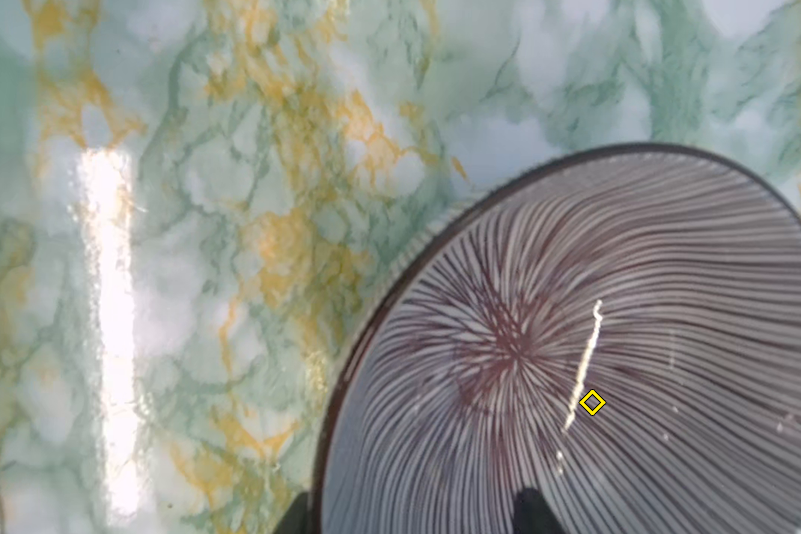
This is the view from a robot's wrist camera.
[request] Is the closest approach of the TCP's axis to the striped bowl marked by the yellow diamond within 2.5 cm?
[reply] no
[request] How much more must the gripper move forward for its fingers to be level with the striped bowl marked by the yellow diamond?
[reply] roughly 4.3 cm
